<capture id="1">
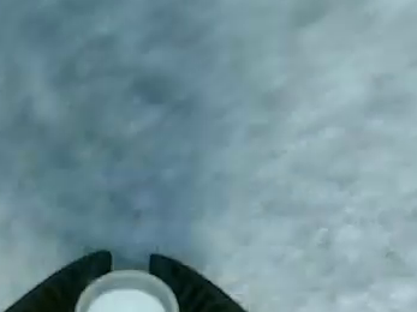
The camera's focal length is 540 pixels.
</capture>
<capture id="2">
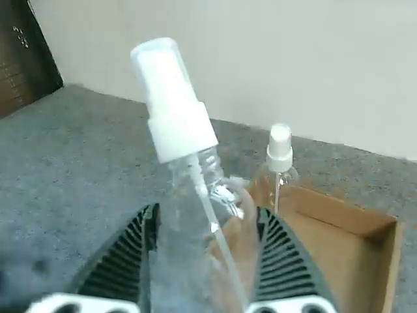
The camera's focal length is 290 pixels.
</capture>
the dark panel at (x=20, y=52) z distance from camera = 60.8 centimetres
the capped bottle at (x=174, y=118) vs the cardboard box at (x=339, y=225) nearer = the capped bottle
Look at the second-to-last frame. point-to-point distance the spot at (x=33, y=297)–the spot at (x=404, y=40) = 7.9 centimetres
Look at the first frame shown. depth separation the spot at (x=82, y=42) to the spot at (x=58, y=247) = 2.6 centimetres
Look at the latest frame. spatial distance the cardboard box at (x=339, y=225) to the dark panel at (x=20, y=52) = 67.7 centimetres
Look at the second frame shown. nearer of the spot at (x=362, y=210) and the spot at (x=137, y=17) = the spot at (x=362, y=210)
